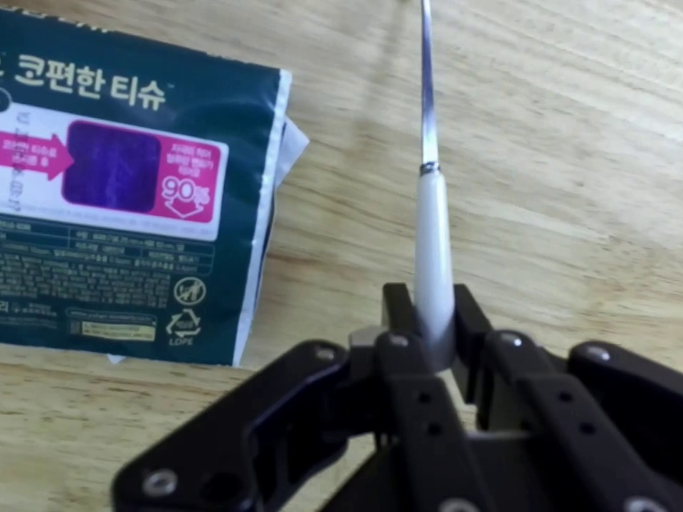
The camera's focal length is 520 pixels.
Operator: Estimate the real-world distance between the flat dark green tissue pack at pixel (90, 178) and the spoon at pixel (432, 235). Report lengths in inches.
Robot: ~4.3 in
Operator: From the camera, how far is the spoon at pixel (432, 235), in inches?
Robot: It's 6.6 in away.
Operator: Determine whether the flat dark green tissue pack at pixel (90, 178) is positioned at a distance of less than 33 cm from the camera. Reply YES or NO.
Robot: YES
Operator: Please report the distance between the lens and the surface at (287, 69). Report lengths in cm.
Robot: It's roughly 20.1 cm from the lens.
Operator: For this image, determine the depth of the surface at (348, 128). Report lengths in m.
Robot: I'd estimate 0.212 m.
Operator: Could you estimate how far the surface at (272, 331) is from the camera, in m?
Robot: 0.225 m, roughly.
